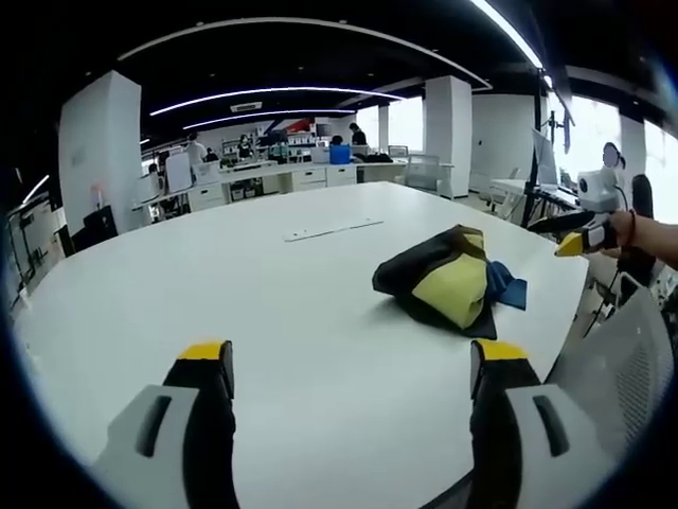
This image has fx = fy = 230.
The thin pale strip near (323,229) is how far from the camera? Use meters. 0.61
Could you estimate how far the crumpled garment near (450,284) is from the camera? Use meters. 0.27
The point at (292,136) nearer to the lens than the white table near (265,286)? nope
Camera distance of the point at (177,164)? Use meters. 1.57
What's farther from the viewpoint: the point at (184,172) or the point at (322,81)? point at (322,81)
